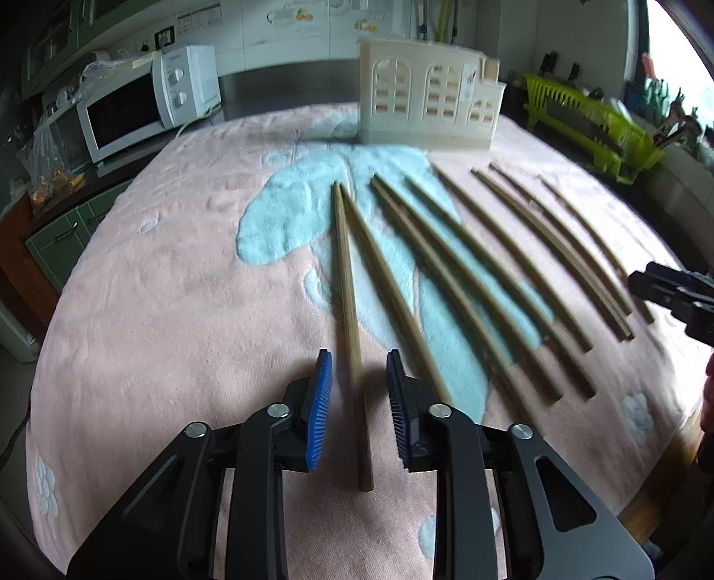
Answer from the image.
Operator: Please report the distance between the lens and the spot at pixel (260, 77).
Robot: 76.9 centimetres
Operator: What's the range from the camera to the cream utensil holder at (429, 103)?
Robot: 26.7 centimetres
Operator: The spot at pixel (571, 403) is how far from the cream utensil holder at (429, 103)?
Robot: 32.8 centimetres
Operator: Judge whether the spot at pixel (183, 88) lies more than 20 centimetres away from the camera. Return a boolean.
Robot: true
